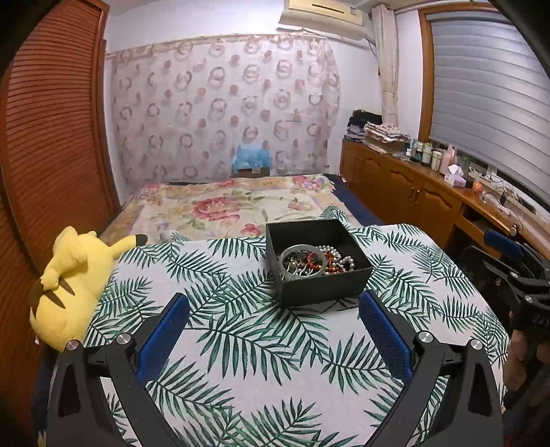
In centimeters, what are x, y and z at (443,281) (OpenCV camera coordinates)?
(32.1, 8.9, 30.1)

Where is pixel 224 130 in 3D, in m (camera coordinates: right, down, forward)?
(-0.481, -0.991, 1.824)

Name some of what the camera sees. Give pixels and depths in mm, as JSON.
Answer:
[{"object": "jewelry", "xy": [315, 262], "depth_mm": 316}, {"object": "box", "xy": [323, 291], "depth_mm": 264}]

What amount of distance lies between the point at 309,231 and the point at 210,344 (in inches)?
9.27

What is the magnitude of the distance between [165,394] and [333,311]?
9.40 inches

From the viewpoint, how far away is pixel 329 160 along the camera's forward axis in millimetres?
2201

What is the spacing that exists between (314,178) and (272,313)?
4.452 feet

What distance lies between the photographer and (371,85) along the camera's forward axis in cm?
173.2

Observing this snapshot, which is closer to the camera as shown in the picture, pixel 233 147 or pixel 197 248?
pixel 197 248

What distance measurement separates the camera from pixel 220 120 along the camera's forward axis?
5.765 ft

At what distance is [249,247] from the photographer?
37.9 cm

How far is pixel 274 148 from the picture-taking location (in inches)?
79.19

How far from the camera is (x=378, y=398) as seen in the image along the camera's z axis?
0.160 m

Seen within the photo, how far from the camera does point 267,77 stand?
160.8 centimetres

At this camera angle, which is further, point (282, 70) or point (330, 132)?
point (330, 132)

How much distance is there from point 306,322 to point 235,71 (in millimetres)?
2094

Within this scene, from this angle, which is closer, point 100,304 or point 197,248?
point 100,304

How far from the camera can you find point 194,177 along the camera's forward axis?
1.988 meters
